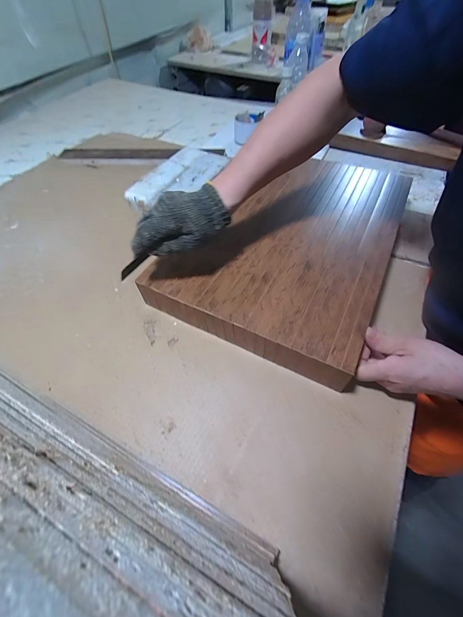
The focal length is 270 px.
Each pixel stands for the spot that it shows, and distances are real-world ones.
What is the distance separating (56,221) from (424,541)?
1.454 m

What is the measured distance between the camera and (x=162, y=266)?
42.8cm

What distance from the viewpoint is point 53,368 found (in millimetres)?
398

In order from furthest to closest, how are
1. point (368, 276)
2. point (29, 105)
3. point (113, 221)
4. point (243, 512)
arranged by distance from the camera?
point (29, 105) → point (113, 221) → point (368, 276) → point (243, 512)

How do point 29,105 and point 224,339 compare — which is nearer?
point 224,339

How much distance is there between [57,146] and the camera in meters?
0.813

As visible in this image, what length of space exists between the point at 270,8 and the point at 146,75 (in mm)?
648

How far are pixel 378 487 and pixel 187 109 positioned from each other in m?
1.191

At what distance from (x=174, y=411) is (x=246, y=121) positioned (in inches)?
30.47

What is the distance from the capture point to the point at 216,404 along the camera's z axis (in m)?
0.358

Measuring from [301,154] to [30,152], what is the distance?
83.8 centimetres

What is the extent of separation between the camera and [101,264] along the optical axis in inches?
20.74

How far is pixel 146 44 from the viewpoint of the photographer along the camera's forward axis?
4.224ft

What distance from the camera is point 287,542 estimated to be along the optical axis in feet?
0.894

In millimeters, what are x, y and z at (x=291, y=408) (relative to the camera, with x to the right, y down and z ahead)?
(77, 130, 352)

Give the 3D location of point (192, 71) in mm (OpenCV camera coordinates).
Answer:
(-200, -1212, 1387)

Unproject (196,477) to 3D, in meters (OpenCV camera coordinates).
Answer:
(-0.040, 0.193, 0.309)

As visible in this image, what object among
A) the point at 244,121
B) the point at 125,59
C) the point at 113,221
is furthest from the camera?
the point at 125,59

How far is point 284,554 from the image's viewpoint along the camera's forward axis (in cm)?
26.8

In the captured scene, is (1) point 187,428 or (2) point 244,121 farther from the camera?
(2) point 244,121

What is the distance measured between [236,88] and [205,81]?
7.74 inches

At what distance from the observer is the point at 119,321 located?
44.7 centimetres

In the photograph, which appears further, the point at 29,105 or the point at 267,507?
the point at 29,105
